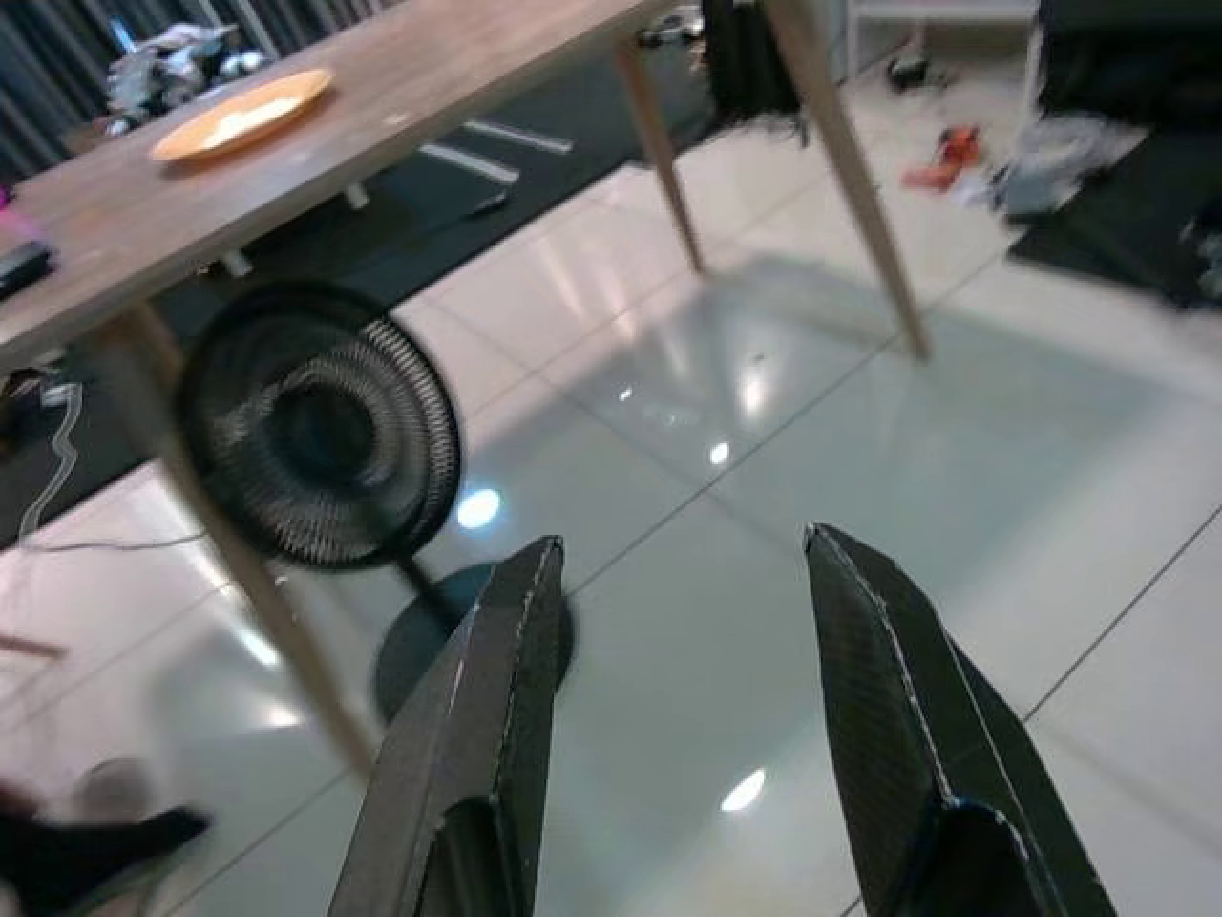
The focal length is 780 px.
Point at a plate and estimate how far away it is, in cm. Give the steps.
Position in the image: (256, 113)
Edges: (159, 161), (331, 75)
Span in the image = √((331 − 159)² + (161 − 75)²) = 192 px
Actual span ≈ 20.7 cm
Distance = focal length × actual span ÷ span in the image = 780 × 20.7 ÷ 192 = 84.1 cm
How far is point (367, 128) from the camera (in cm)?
67.8
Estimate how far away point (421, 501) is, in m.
0.840
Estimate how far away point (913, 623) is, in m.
0.082
